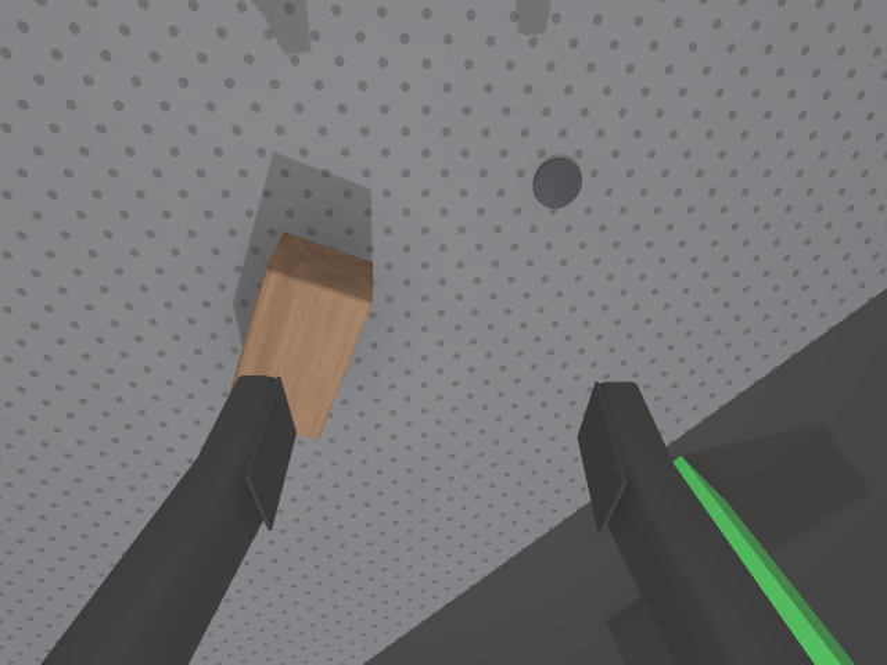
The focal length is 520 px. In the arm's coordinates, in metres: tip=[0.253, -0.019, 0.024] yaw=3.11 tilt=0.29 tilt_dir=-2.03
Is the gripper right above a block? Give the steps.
Block: pixel (306, 326)
Spot straight below the gripper: (408, 246)
Gap right in the picture ≈ -0.040 m
Gap up in the picture ≈ -0.015 m
Picture right, in the arm's axes = (cos(yaw), sin(yaw)) = (cos(3.11), sin(3.11)) = (-1.000, 0.032)
Picture up, in the arm's axes = (-sin(yaw), cos(yaw)) = (-0.032, -1.000)
Move = gap right × picture right + gap up × picture up = -0.040 × (-1.000, 0.032) + (-0.015) × (-0.032, -1.000) = (0.040, 0.014) m
New position = tip + move = (0.253, -0.019) + (0.040, 0.014) = (0.293, -0.005) m
Distance to move = √(0.040² + 0.014²) = 0.042 m
Lined up (within 0.02 m)? 0.042 ≥ 0.02, so no
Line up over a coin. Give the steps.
Coin: pixel (557, 183)
Spot straight below the gripper: (408, 246)
Gap right in the picture ≈ 0.062 m
Gap up in the picture ≈ 0.026 m
Picture right, in the arm's axes = (cos(yaw), sin(yaw)) = (cos(3.11), sin(3.11)) = (-1.000, 0.032)
Picture up, in the arm's axes = (-sin(yaw), cos(yaw)) = (-0.032, -1.000)
Move = gap right × picture right + gap up × picture up = 0.062 × (-1.000, 0.032) + 0.026 × (-0.032, -1.000) = (-0.063, -0.024) m
New position = tip + move = (0.253, -0.019) + (-0.063, -0.024) = (0.190, -0.043) m
Distance to move = √((-0.063)² + (-0.024)²) = 0.067 m
Lined up before moving (within 0.02 m)? 0.067 ≥ 0.02, so no
